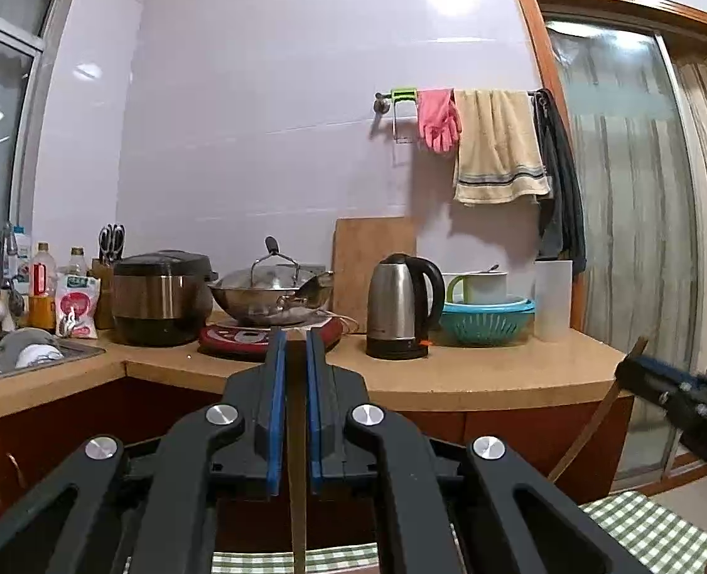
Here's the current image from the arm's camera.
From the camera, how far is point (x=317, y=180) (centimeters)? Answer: 122.8
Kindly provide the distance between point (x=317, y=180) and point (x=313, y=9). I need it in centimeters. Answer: 69.7
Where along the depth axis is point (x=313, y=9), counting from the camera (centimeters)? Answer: 118.5
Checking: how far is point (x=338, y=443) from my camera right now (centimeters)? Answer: 7.8
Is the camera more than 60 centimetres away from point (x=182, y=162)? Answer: yep
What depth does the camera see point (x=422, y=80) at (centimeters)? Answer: 114.6
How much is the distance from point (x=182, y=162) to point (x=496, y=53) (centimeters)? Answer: 122.8
